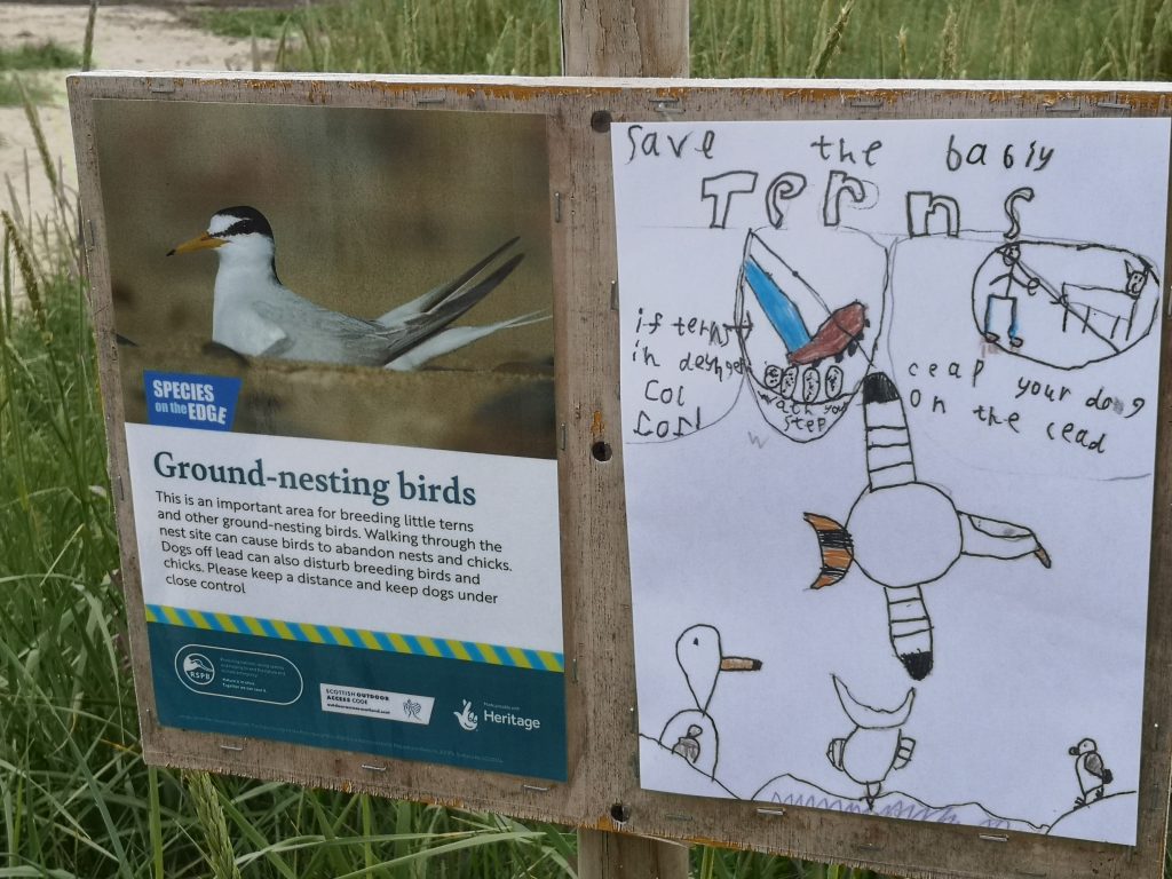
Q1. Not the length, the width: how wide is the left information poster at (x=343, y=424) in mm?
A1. 195 mm.

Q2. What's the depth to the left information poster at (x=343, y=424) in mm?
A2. 976 mm.

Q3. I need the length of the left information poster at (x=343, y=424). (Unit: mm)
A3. 300 mm.

